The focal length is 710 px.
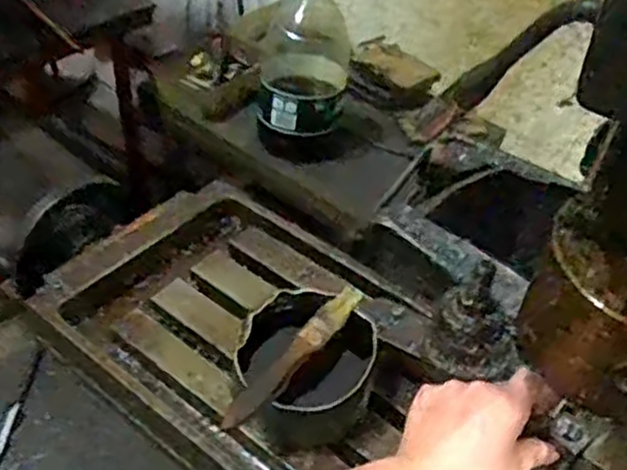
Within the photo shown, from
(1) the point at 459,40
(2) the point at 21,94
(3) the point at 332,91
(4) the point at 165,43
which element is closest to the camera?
(3) the point at 332,91

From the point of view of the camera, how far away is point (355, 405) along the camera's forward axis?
523 millimetres

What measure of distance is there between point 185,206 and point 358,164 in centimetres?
93.0

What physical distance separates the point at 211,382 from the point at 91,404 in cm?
103.0

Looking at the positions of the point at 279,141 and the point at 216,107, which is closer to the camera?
the point at 279,141

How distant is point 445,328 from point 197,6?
78.83 inches

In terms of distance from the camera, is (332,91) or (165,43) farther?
(165,43)

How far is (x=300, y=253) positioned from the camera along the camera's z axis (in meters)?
0.687

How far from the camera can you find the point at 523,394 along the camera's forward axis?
17.83 inches

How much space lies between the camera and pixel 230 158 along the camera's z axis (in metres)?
1.961

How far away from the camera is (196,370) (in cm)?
57.2

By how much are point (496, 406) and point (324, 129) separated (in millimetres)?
1149

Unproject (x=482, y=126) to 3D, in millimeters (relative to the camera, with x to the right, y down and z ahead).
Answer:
(370, -236, 1615)

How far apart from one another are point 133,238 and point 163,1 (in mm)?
1780

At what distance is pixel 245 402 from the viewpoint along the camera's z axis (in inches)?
18.75

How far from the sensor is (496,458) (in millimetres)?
435

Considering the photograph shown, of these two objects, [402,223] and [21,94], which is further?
[21,94]

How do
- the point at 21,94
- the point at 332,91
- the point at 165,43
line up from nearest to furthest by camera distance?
the point at 332,91, the point at 21,94, the point at 165,43

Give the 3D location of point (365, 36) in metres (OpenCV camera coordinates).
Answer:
(0.132, -0.510, 1.899)

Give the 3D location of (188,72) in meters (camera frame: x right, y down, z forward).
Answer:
(-0.296, -0.380, 1.702)

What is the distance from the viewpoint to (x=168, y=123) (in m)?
1.805

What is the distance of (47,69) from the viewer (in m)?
1.869

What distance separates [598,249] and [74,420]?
1.332 meters
